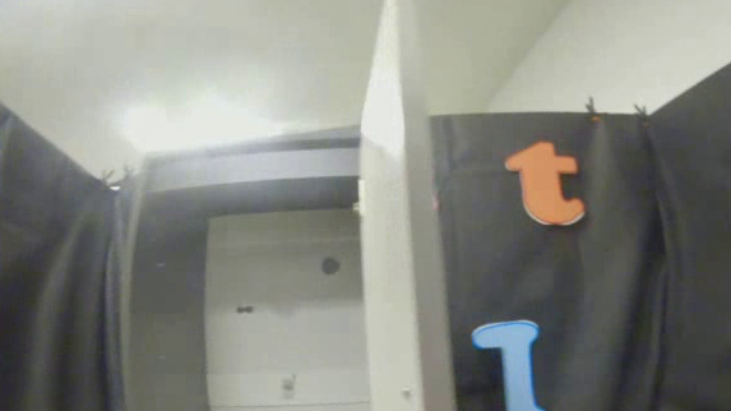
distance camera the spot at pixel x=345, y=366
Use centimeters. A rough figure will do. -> Estimated at 65 centimeters.
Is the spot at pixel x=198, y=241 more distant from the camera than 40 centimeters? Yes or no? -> Yes
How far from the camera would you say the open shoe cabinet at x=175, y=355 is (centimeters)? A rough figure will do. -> Roughly 57 centimeters from the viewpoint.
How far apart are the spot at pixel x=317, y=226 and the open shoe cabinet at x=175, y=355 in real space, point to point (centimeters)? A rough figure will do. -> My estimate is 35 centimeters.
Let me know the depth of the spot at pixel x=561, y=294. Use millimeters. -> The spot at pixel x=561, y=294 sits about 738 millimeters away.
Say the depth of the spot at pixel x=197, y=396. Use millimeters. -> Its depth is about 595 millimeters.
